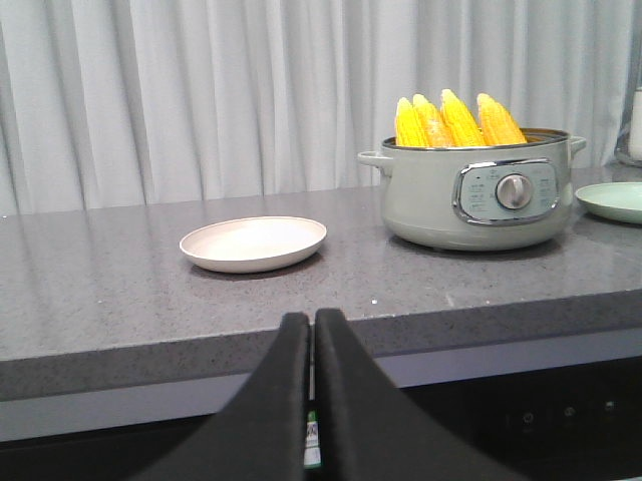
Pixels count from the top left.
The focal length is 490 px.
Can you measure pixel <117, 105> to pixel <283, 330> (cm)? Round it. 101
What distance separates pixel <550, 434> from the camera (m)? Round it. 0.55
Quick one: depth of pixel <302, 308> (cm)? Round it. 50
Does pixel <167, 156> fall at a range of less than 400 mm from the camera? no
